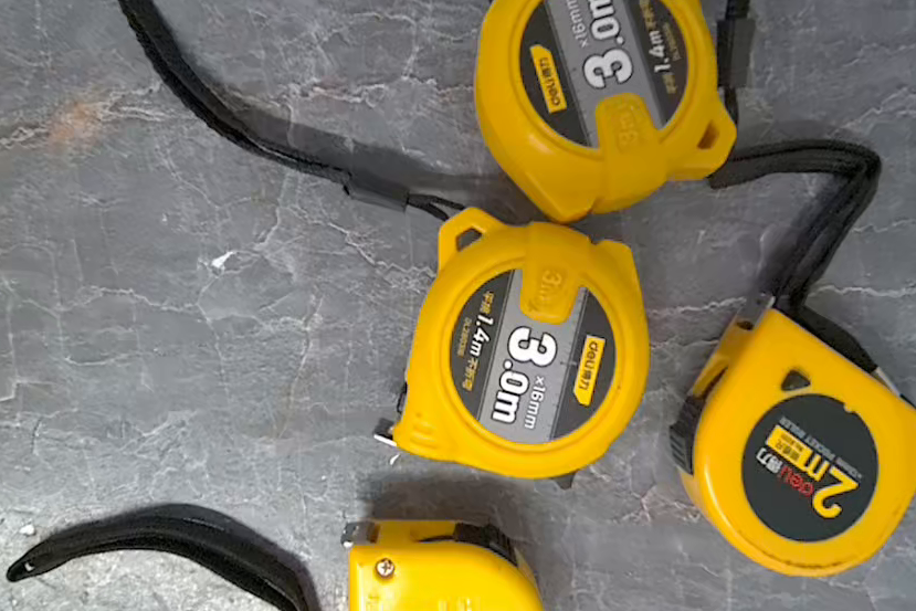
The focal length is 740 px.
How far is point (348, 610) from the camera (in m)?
0.221
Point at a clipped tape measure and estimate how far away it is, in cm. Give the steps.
Pixel: (526, 371)
Endpoints: (493, 472), (566, 228)
Apparent size = √((566 - 493)² + (472 - 228)²) = 255 px
Real size ≈ 6.0 cm
Depth = focal length · real size / apparent size = 740 · 6.0 / 255 = 17.4 cm
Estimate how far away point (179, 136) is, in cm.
21.1
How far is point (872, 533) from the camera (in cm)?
19.2
